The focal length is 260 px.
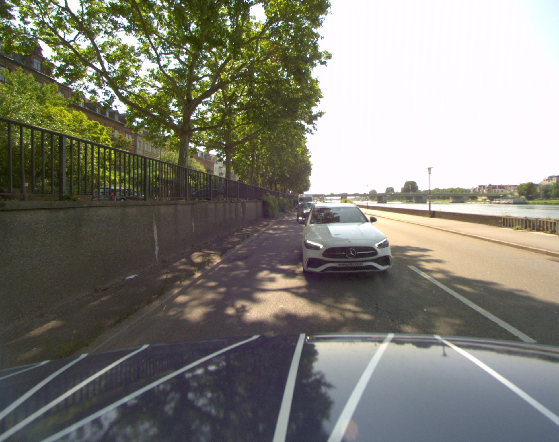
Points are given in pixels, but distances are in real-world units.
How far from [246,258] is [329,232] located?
10.5 feet

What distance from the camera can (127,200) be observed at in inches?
220

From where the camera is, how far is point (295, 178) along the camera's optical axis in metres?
49.5

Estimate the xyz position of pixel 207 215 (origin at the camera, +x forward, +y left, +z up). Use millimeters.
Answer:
(9286, 2424, 213)

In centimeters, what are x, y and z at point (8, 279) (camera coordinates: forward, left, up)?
(339, 310, -66)

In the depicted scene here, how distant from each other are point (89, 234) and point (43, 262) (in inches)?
30.4

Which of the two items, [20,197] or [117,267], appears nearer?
[20,197]

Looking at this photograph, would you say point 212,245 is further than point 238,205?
No

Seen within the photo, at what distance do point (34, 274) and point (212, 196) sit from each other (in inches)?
265

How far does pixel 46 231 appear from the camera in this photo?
3.80 m

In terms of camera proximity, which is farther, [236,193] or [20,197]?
[236,193]

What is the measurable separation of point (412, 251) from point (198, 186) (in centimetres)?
728

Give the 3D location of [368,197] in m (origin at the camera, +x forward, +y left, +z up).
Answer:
(40.60, -14.45, 3.72)

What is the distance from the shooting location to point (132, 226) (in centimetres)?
549

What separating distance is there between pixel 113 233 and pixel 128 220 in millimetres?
469

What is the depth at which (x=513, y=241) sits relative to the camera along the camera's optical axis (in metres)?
9.16

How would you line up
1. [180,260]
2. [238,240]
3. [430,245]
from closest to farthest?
1. [180,260]
2. [430,245]
3. [238,240]

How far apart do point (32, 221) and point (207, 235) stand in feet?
19.1

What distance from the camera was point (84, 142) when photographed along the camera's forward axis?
23.9 metres

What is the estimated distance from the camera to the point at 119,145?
4111 centimetres

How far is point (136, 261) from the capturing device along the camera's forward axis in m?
5.61

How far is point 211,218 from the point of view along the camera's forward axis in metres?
9.63

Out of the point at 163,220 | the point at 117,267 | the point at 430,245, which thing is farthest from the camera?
the point at 430,245
